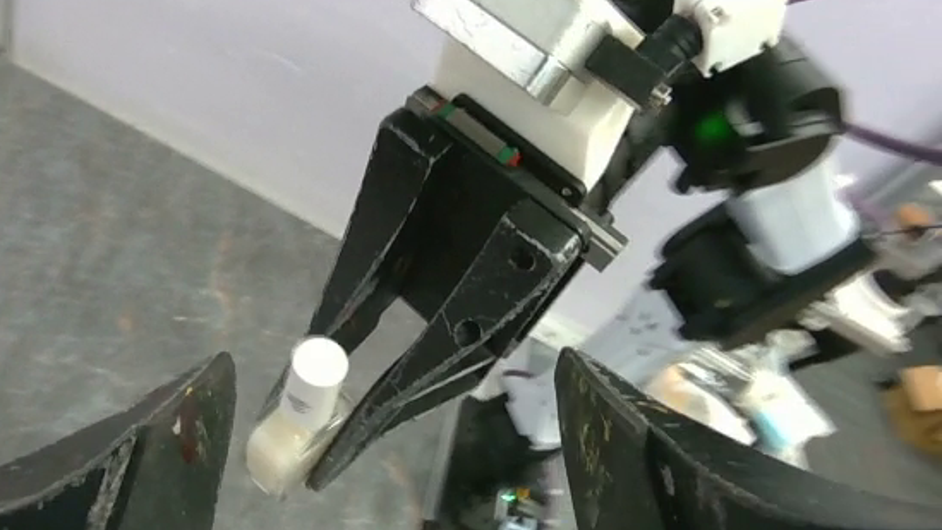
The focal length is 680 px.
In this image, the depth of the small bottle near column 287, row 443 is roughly 21 cm.
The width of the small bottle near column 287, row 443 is 2 cm.
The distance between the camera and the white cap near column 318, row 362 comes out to 19 cm.
